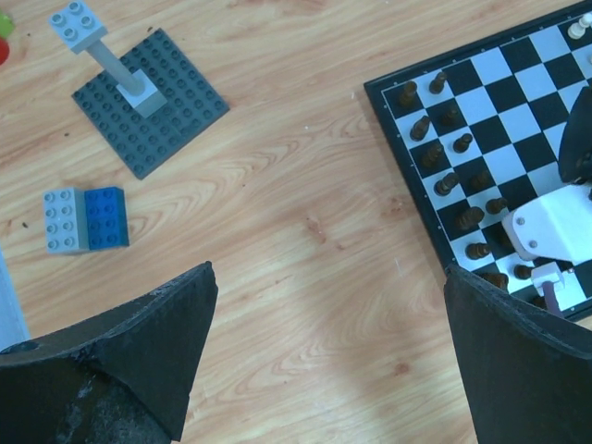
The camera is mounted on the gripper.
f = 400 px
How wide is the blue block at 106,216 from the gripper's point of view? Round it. ~4 centimeters
